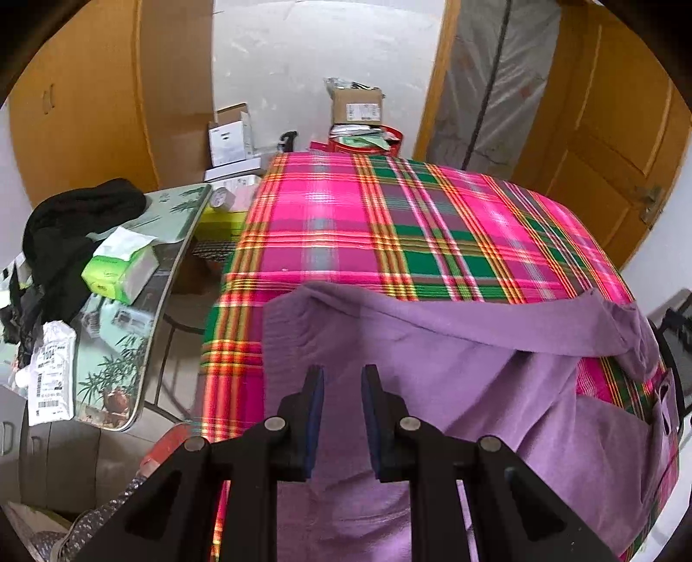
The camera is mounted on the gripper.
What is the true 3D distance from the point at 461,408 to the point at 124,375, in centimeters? 40.0 centimetres
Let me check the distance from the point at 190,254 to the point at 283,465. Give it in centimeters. 106.9 centimetres
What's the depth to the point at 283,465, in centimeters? 6.3 centimetres
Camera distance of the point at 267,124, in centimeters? 96.2 centimetres
